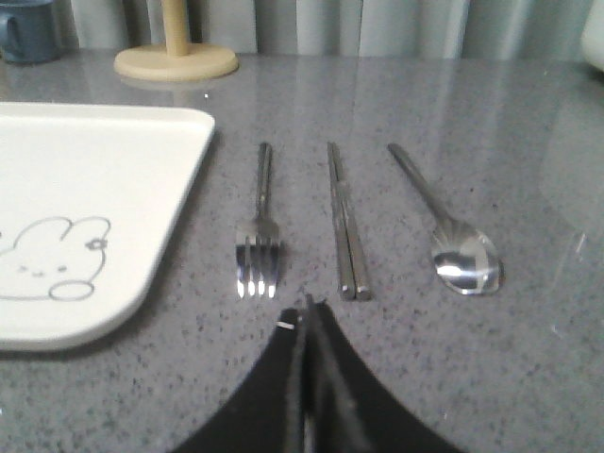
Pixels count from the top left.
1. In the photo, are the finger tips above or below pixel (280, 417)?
above
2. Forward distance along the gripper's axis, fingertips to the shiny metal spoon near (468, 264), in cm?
12.6cm
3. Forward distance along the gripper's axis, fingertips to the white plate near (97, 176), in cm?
21.4cm
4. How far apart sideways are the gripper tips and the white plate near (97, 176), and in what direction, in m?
left: 0.144m
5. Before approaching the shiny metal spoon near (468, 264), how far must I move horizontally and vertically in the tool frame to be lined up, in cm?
right: 8.6cm, down: 4.0cm
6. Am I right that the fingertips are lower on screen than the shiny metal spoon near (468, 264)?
yes
